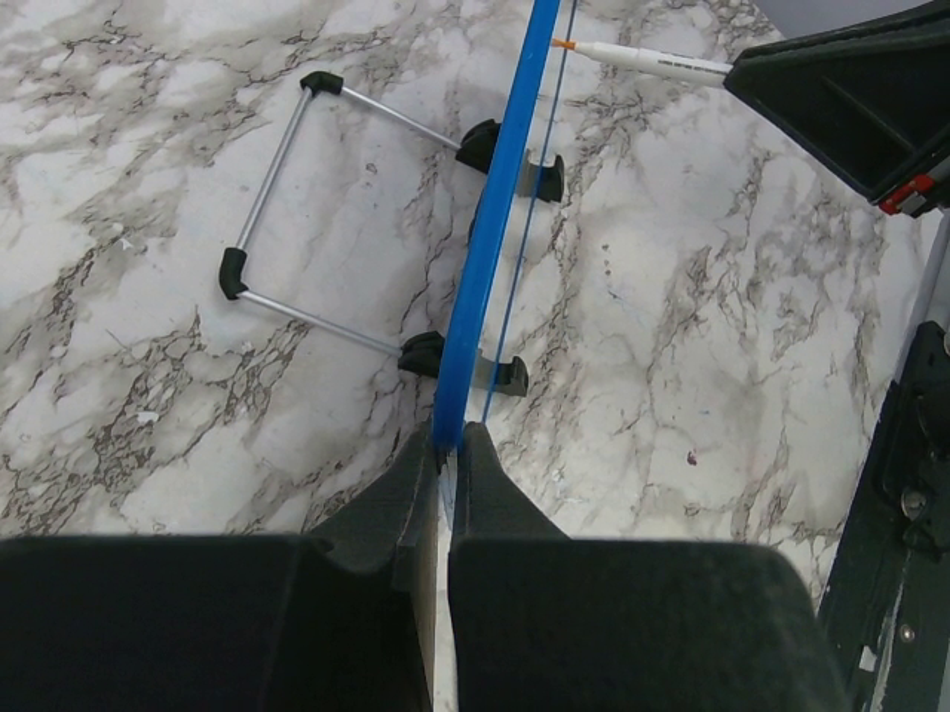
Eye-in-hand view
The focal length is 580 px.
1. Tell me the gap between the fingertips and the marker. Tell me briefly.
The gap is 8.2 inches.
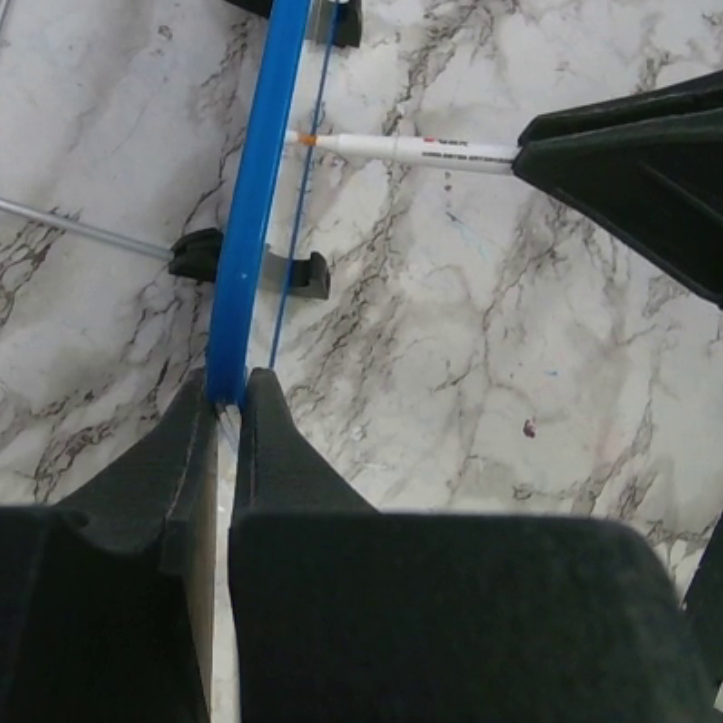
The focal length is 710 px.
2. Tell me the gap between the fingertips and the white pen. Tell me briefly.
The gap is 5.3 inches.
